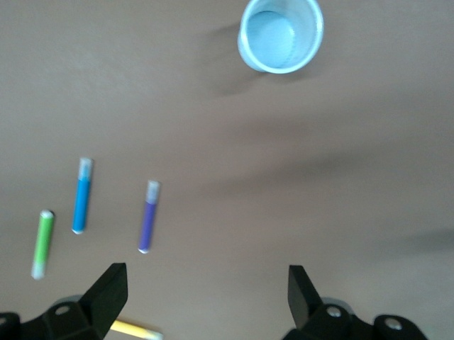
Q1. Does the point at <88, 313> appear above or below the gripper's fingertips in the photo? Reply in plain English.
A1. In the photo, the point at <88, 313> is below the gripper's fingertips.

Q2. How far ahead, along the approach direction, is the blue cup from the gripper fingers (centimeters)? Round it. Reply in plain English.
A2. I'd say 25 centimeters.

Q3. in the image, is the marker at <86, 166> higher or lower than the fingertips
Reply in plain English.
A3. The marker at <86, 166> is higher in the image.

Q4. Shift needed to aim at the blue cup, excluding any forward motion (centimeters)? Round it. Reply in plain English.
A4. The move is 9 centimeters right and 23 centimeters up.

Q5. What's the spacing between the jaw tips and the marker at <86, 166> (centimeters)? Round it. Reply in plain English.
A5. It's 35 centimeters.

